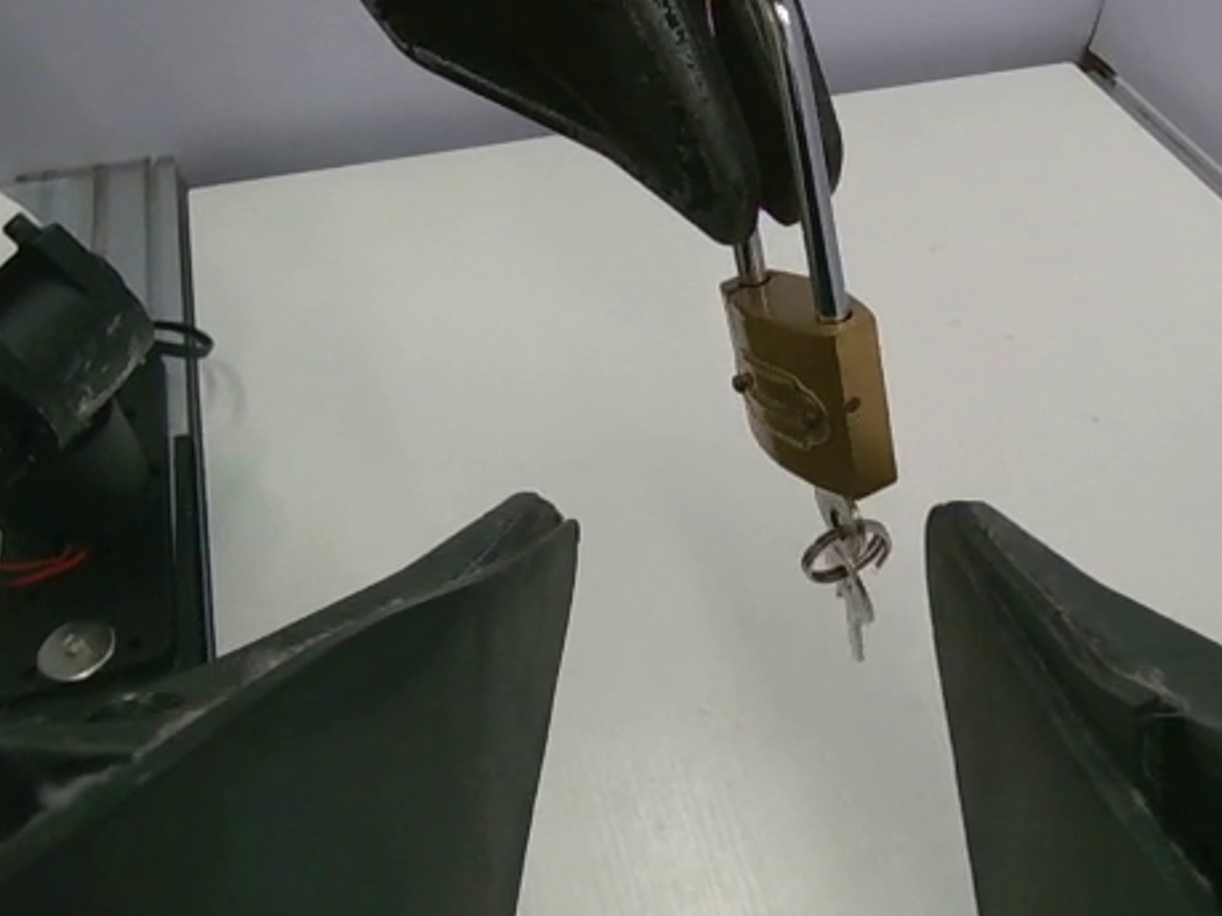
Input: Can u tell how long the small brass padlock is
Output: 0.031 m.
Input: Measure the straight-line distance from the small brass padlock at (815, 382) to the steel shackle at (813, 182).
Output: 0.027 m.
